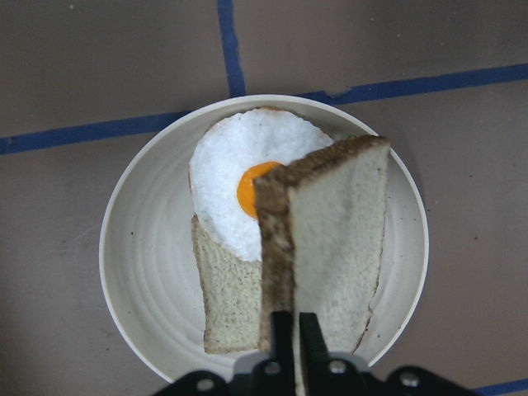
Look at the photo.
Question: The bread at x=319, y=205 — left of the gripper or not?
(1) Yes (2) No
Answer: 2

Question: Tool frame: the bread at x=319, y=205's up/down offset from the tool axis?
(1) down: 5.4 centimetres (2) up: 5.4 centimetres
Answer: 2

